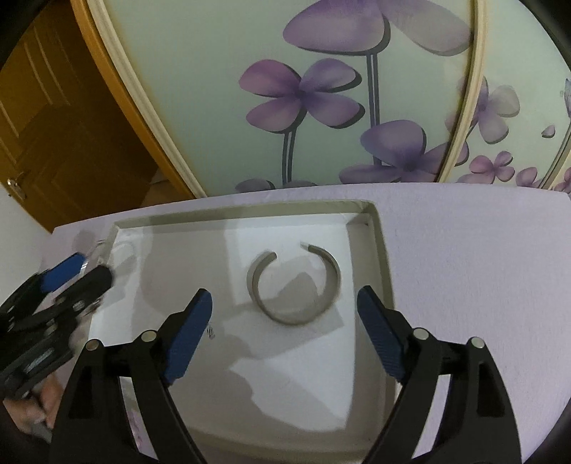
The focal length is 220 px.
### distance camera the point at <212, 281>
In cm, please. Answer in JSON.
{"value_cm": 18}

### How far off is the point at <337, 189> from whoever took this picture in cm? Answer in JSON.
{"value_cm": 21}

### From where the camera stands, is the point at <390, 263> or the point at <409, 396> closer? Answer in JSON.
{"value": "point at <409, 396>"}

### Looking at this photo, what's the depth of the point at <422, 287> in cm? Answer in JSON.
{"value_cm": 15}

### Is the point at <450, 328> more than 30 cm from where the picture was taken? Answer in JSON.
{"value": false}

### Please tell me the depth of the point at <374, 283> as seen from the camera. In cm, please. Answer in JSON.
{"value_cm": 15}

